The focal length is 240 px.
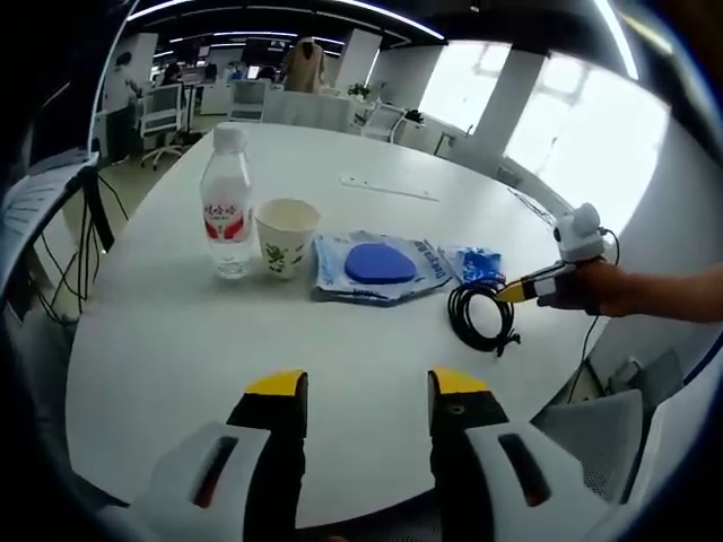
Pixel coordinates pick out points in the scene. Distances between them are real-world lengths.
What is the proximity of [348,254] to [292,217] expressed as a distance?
98mm

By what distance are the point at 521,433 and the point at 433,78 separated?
518.4 centimetres

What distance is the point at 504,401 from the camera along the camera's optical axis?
0.784ft

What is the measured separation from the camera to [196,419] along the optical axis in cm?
13.5

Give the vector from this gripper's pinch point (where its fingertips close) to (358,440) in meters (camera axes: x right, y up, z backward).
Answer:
(-0.007, -0.103, -0.050)

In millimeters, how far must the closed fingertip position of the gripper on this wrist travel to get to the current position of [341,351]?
122

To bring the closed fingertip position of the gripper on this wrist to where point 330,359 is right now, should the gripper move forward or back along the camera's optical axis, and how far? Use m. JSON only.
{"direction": "forward", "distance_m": 0.103}

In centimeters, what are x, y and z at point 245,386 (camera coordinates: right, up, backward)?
(-11.3, -10.7, -17.8)

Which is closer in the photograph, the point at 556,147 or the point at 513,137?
the point at 556,147

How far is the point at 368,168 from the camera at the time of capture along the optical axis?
26.23 inches

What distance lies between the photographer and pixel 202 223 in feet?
0.996

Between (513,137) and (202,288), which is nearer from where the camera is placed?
(202,288)

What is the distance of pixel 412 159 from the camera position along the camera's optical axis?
94.4 cm

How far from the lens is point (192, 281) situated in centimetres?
23.1

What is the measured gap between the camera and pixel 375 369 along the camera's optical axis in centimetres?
23.4

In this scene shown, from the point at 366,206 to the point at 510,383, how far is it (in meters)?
0.419

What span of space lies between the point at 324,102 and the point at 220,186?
110.3 cm

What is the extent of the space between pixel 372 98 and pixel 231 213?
3.879 m

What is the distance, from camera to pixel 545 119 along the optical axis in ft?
5.904

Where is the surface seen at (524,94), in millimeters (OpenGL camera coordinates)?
(1956, 2205, -1886)

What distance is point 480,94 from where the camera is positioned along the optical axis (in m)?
2.590

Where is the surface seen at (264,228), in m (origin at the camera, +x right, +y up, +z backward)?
(-0.108, 0.042, -0.228)

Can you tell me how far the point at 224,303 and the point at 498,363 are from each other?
0.363 m

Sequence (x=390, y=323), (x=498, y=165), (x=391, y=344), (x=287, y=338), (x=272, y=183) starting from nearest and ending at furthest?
(x=287, y=338), (x=391, y=344), (x=390, y=323), (x=272, y=183), (x=498, y=165)

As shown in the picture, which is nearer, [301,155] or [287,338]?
[287,338]

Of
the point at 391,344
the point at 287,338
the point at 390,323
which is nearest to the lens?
the point at 287,338

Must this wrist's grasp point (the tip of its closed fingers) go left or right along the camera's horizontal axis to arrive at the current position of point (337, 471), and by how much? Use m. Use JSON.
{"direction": "left", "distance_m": 0.024}
